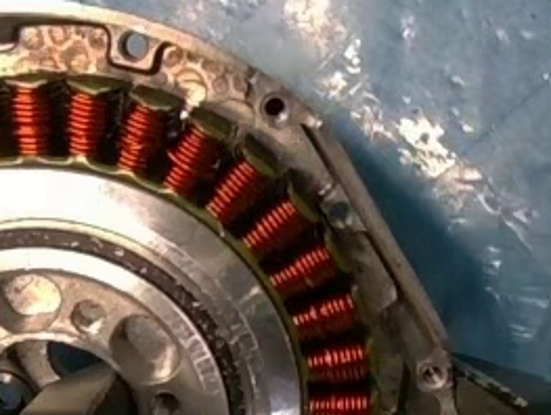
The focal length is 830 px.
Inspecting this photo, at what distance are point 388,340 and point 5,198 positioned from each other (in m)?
0.05

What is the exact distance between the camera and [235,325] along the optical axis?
0.10m

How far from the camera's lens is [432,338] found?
104mm

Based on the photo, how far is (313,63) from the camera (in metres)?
0.12

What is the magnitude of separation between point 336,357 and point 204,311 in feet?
0.06

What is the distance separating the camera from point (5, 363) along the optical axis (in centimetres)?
10.9

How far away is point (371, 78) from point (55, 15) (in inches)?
1.69

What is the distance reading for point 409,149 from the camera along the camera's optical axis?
116 mm

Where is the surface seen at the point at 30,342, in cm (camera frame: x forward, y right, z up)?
(10.8, -3.3, -1.8)

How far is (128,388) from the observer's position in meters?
0.10

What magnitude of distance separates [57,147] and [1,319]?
2.3 centimetres

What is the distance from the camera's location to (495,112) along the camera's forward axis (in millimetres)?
114

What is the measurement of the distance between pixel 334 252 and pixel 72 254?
0.03m

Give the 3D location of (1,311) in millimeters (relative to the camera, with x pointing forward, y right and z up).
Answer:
(101, -34, -13)

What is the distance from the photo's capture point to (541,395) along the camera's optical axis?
0.298 feet

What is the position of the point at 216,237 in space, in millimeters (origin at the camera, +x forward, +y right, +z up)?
(100, -7, -4)

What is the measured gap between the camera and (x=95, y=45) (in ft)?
0.34
